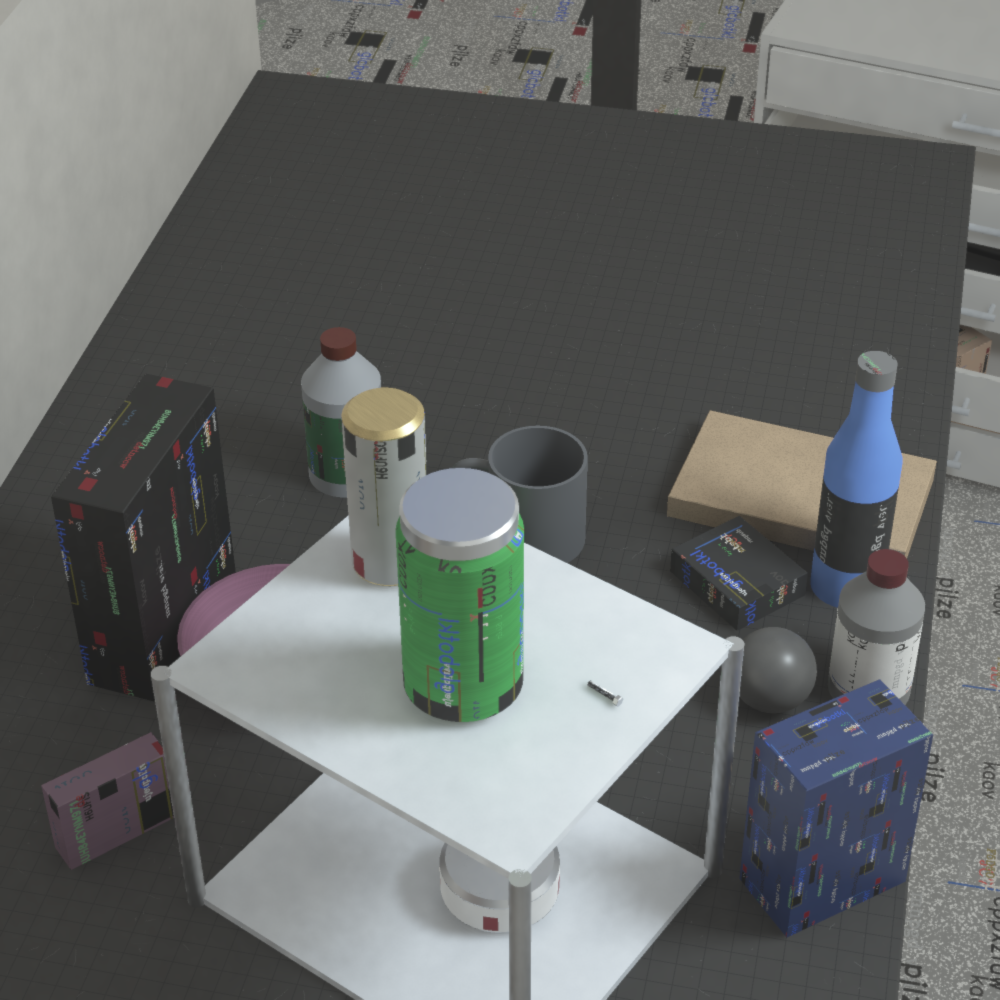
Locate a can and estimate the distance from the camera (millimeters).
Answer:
[380,474], 1338 millimeters

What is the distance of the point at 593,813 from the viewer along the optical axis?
5.076 feet

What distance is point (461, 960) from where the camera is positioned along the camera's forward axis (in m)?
1.447

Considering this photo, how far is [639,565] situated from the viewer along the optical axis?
1.762 metres

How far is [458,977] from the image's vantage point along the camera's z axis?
1.437m

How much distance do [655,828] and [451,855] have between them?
0.543ft

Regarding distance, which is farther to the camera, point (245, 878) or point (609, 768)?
point (245, 878)

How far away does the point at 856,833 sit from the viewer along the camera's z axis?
1431 mm

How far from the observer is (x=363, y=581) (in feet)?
4.628

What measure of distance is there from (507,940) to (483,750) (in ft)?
0.741

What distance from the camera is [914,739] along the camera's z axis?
4.594ft

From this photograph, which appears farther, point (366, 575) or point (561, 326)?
point (561, 326)

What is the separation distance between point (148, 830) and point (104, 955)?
113 mm

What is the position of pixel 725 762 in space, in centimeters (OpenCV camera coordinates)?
(15.4, 17.9, 142.9)

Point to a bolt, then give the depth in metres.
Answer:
(606, 693), 1.324 metres

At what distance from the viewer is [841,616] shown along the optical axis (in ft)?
5.220

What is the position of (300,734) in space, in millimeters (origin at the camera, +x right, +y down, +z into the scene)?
(-124, 146, 1305)

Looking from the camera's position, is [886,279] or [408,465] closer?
[408,465]

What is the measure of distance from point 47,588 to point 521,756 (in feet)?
1.987
